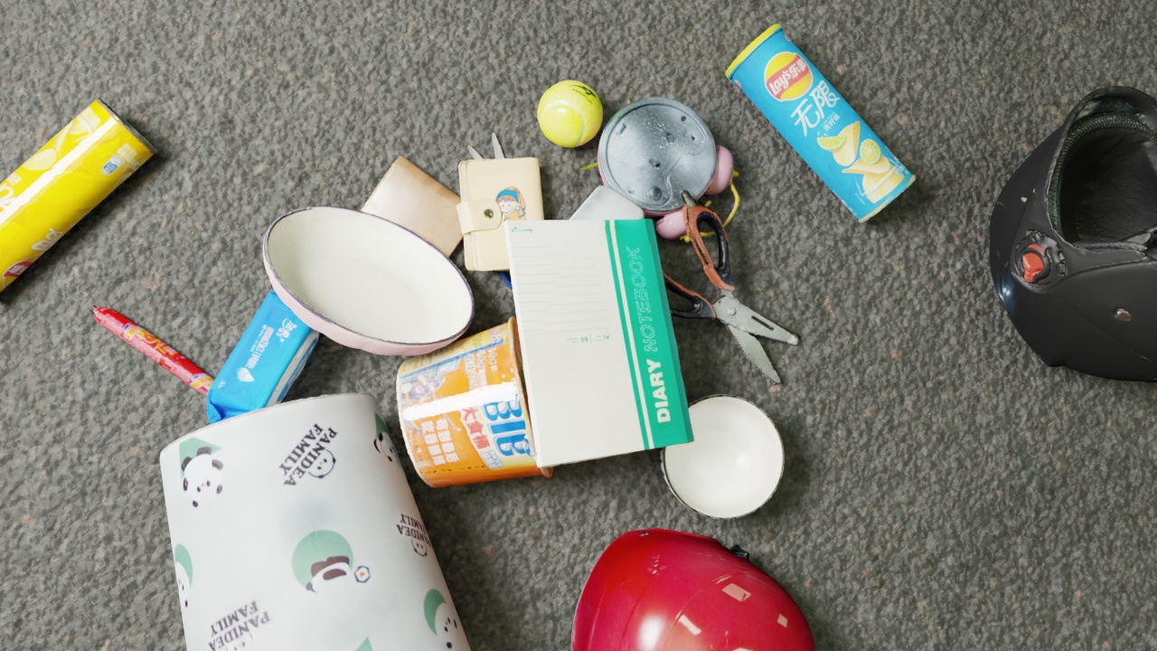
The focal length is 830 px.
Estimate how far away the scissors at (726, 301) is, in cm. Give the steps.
Opposite edges: (683, 192), (779, 383)
Actual size across the view ≈ 20.8 cm
Size in the image = √((779 - 683)² + (383 - 192)²) = 214 px
Distance = focal length × actual size / size in the image = 830 × 20.8 / 214 = 80.7 cm
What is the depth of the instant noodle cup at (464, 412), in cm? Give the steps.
Opposite edges: (510, 318), (547, 477)
Actual size across the view ≈ 15.0 cm
Size in the image = √((547 - 510)² + (477 - 318)²) = 163 px
Distance = focal length × actual size / size in the image = 830 × 15.0 / 163 = 76.4 cm
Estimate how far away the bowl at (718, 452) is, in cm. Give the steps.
Opposite edges: (661, 456), (784, 456)
Actual size across the view ≈ 12.0 cm
Size in the image = 784 - 661 = 123 px
Distance = focal length × actual size / size in the image = 830 × 12.0 / 123 = 81.0 cm
